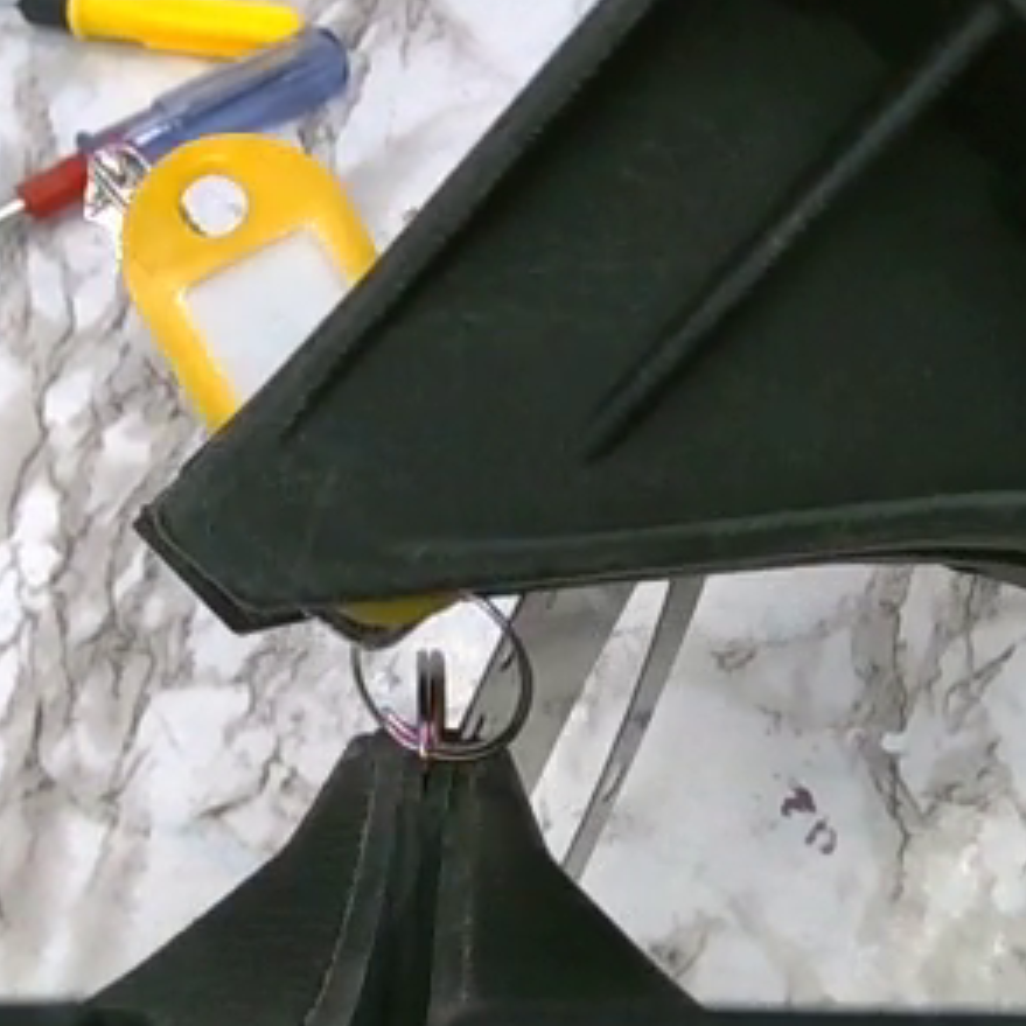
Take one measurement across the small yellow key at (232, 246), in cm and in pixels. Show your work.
Physical size ≈ 2.2 cm
Endpoints: (151, 334), (313, 160)
Size in pixels = √((313 - 151)² + (334 - 160)²) = 238 px
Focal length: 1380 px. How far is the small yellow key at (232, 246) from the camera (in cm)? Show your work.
Distance = focal length × physical size / size in pixels = 1380 × 2.2 / 238 = 12.8 cm
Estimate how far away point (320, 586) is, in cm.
11.9
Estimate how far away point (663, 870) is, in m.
0.376
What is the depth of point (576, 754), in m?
0.388
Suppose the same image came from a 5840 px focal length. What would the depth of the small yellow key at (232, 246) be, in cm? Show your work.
Distance = focal length × physical size / size in pixels = 5840 × 2.2 / 238 = 54.0 cm
